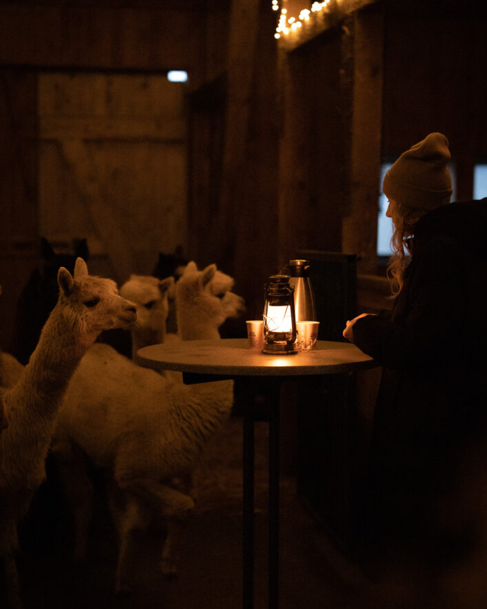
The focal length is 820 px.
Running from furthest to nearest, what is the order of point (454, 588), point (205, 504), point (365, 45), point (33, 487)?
point (205, 504), point (365, 45), point (33, 487), point (454, 588)

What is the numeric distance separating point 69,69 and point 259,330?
279 inches

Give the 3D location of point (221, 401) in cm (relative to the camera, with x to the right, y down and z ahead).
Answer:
(-12, 51, 427)

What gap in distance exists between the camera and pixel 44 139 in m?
9.59

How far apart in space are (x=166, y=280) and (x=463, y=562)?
2720mm

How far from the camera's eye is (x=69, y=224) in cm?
974

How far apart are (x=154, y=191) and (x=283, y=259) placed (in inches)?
178

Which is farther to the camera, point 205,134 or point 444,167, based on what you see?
point 205,134

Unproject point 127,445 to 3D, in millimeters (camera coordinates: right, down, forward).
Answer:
(-590, 716, 4146)

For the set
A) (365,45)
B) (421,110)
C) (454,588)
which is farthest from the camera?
(421,110)

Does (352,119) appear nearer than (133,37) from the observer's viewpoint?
Yes

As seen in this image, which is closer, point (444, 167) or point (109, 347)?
point (444, 167)

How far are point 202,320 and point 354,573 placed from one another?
1.56 meters

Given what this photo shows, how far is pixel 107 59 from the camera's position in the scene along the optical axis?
9.48 metres

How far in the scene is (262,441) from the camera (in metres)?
6.91

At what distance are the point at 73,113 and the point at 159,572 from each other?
6.60 metres

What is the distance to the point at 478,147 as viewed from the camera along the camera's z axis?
27.6 ft

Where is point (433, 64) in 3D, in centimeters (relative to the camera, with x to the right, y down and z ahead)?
(194, -246, 832)

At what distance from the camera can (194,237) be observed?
32.2 ft

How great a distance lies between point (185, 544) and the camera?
4773mm

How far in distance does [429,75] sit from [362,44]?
4.04 m

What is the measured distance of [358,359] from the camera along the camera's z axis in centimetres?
308

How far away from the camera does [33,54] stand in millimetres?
9332
